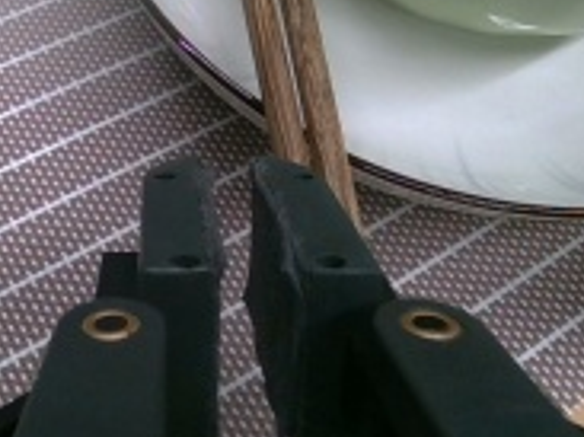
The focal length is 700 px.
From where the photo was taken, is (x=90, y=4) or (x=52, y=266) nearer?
(x=52, y=266)

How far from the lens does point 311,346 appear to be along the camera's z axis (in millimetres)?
77

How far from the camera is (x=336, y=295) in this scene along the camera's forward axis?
76 mm

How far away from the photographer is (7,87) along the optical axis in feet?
0.49

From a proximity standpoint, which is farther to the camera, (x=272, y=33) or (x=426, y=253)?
(x=426, y=253)

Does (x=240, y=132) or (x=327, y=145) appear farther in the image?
(x=240, y=132)

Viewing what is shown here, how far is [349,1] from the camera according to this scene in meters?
0.17

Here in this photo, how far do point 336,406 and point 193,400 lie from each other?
1.6 cm

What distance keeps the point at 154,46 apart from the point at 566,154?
96 millimetres

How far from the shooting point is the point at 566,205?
0.13 metres

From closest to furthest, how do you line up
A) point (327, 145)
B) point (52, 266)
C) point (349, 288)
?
point (349, 288) → point (327, 145) → point (52, 266)

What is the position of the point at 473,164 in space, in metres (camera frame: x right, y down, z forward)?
(0.037, -0.012, 0.156)

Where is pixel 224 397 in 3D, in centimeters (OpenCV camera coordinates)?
(-1.3, 3.3, 13.1)

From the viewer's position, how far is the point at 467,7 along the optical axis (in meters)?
0.15

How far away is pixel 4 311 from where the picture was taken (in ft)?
0.43

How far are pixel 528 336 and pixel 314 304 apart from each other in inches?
3.64

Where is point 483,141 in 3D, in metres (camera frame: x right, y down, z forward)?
(0.041, -0.017, 0.163)

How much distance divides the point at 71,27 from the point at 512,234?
0.368 ft

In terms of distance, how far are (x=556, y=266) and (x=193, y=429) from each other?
11.1cm

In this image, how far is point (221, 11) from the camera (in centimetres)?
16.0

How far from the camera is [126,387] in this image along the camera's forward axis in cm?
6.0

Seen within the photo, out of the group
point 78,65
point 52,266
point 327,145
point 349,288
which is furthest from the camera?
point 78,65

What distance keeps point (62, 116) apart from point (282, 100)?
0.210ft
